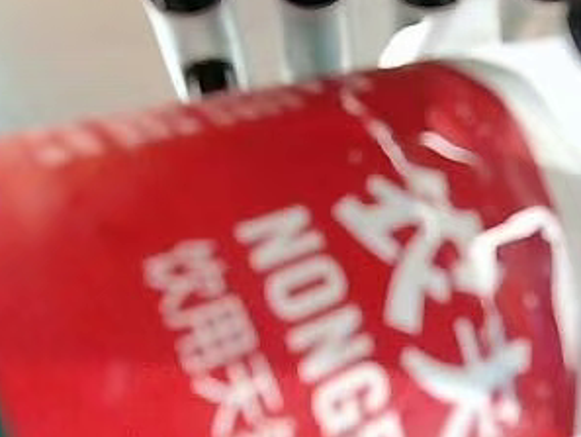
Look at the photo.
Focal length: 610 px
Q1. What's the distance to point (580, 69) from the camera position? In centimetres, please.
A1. approximately 9.1 centimetres

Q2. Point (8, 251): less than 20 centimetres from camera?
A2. yep

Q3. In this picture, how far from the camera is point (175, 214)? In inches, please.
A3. approximately 2.9 inches

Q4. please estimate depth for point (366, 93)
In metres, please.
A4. approximately 0.085 metres

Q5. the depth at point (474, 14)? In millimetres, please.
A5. approximately 118 millimetres

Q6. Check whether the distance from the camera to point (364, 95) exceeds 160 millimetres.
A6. nope

